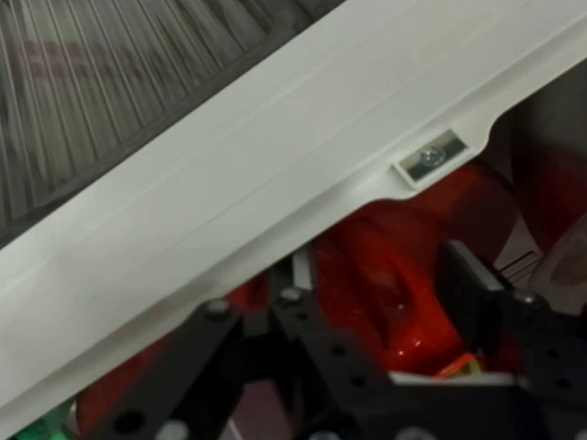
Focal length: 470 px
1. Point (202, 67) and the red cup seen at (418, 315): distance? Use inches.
Close to 5.1 in.
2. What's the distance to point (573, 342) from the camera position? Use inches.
About 4.0 in from the camera.
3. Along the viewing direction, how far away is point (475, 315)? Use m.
0.141 m, roughly.
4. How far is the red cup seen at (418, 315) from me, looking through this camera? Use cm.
Depth: 17.5 cm.
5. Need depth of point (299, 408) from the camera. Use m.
Roughly 0.107 m.
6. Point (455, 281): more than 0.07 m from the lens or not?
Yep.
